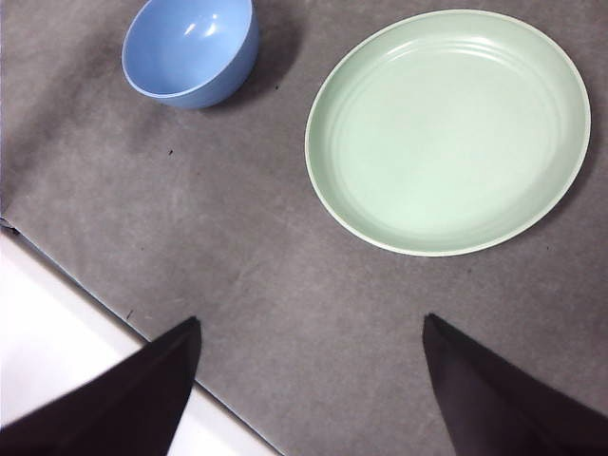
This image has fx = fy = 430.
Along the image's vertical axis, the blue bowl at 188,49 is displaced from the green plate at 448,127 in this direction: up.
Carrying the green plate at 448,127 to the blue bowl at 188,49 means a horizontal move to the left in the frame.
